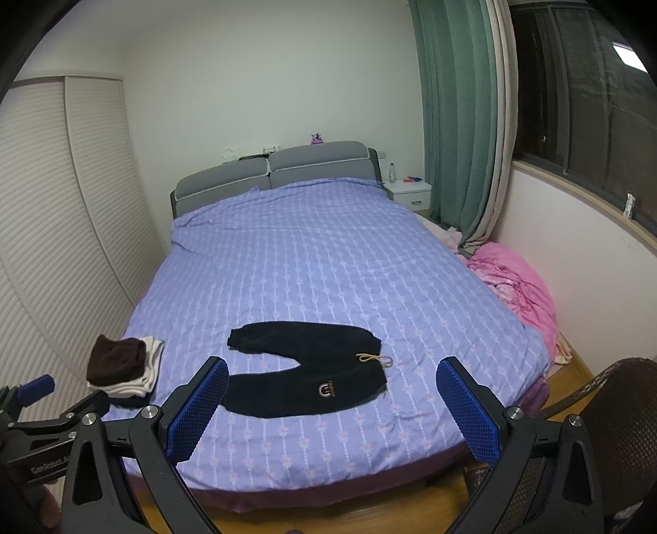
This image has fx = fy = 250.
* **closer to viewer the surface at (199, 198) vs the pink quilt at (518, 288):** the pink quilt at (518, 288)
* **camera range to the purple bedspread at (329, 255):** 1.2 meters
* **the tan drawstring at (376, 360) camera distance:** 0.7 meters
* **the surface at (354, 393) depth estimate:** 0.6 meters
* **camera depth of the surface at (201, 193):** 1.9 meters
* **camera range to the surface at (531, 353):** 0.6 meters
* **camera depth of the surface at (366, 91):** 1.8 meters
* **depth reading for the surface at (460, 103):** 1.4 meters
